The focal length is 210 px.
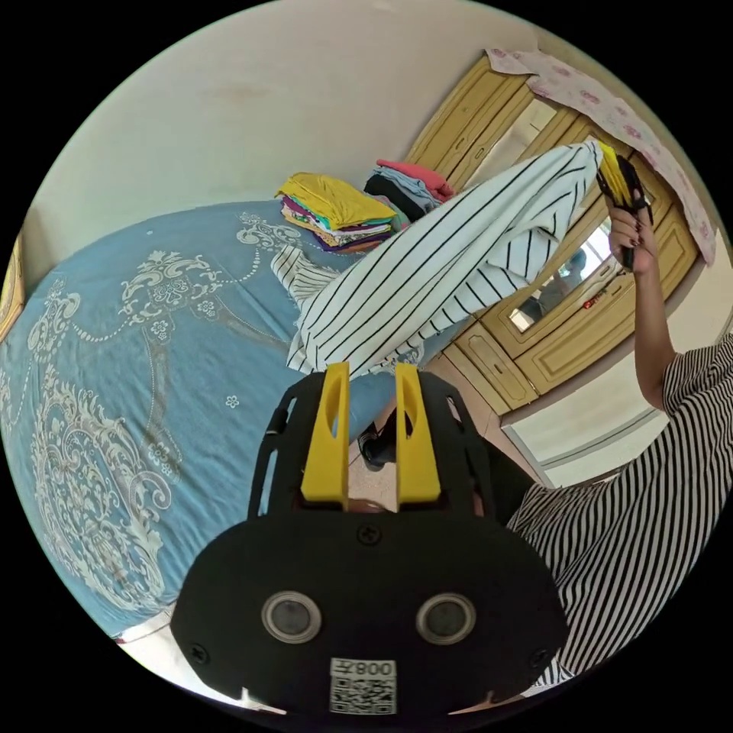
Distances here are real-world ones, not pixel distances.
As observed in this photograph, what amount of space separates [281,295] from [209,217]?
2.587ft

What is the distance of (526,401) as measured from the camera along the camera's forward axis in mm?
2336

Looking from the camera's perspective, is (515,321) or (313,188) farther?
(515,321)

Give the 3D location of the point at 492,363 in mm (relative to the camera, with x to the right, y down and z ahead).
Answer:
(1520, -142, 2396)

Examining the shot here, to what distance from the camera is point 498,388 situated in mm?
2535

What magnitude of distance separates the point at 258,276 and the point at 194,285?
27.8 cm

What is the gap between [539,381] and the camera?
2.070 meters

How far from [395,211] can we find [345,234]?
0.503 meters

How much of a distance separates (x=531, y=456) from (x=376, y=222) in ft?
11.199

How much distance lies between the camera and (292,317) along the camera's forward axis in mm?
796

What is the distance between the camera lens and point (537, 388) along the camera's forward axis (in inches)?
84.14

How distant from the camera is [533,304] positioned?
172.5 centimetres

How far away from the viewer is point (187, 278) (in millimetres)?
632

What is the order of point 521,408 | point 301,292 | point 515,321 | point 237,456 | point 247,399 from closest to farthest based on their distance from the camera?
point 237,456 < point 247,399 < point 301,292 < point 515,321 < point 521,408

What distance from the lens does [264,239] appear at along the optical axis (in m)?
0.939

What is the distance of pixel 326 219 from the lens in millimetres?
952

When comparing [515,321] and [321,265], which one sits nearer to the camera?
[321,265]

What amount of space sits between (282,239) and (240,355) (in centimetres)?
79.0

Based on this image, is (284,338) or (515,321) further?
(515,321)

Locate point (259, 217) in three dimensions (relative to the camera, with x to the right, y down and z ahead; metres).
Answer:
(-0.682, -0.970, 1.011)

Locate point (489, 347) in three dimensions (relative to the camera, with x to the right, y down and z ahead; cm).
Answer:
(141.6, -32.7, 230.9)

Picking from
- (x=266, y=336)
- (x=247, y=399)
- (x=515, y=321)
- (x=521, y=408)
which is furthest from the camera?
(x=521, y=408)

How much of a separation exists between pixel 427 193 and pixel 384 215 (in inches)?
19.95
